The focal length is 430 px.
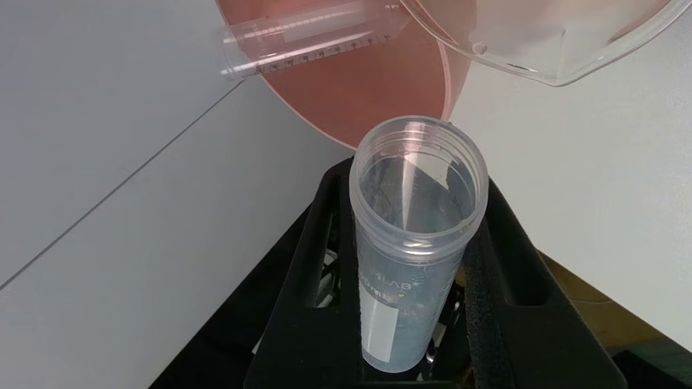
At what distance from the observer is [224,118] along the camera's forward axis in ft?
1.467

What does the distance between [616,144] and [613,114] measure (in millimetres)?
22

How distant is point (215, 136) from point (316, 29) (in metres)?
0.246

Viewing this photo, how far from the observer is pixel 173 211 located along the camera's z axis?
18.45 inches

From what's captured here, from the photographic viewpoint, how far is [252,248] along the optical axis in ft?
2.349

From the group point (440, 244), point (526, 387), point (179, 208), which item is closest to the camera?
point (526, 387)

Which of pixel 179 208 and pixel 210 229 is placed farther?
pixel 210 229

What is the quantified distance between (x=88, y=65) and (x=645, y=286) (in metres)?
0.419

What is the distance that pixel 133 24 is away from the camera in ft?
0.960

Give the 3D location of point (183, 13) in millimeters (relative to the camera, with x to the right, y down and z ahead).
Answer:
(-119, -133, 321)

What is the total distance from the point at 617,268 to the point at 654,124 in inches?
5.71

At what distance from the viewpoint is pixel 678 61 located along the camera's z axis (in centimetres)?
18.5

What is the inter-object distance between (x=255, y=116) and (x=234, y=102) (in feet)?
0.163

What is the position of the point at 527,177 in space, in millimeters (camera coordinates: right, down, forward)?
(134, -12, 310)

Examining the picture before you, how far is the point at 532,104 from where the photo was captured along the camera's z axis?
259 millimetres

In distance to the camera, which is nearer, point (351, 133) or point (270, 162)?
point (351, 133)

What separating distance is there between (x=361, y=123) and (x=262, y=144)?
0.968 ft

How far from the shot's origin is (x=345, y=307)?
80mm

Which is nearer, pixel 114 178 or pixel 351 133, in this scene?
pixel 351 133

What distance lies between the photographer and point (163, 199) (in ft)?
1.445

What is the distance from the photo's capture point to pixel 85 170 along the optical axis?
0.337 metres

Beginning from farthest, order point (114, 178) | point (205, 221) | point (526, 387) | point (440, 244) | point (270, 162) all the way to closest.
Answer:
1. point (270, 162)
2. point (205, 221)
3. point (114, 178)
4. point (440, 244)
5. point (526, 387)

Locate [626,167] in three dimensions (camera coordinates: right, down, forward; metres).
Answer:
(0.166, -0.016, 0.246)
